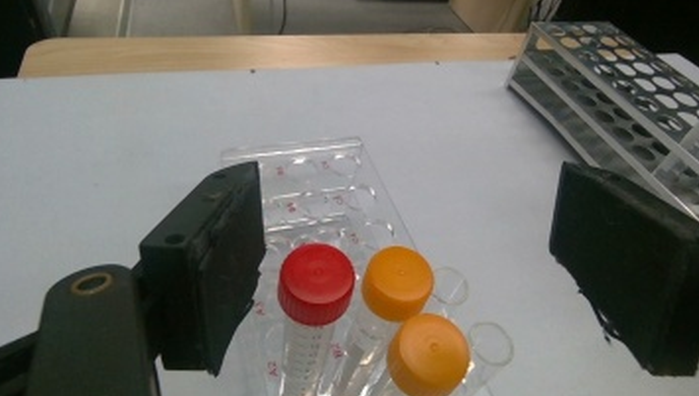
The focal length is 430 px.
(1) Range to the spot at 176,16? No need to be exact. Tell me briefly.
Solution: It's about 1.80 metres away.
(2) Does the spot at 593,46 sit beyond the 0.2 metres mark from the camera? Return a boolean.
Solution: True
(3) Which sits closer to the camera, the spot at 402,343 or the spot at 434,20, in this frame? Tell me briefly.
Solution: The spot at 402,343 is closest.
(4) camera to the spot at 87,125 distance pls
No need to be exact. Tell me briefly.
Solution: Around 0.32 metres.
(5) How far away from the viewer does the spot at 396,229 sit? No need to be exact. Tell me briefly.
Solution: 0.21 metres from the camera.
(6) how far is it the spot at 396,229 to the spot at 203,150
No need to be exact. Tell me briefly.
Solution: Best guess: 0.18 metres.
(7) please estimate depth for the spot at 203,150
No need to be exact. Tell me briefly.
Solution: Roughly 0.32 metres from the viewpoint.
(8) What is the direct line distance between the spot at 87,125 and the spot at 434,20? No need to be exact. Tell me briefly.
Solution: About 2.07 metres, straight-line.
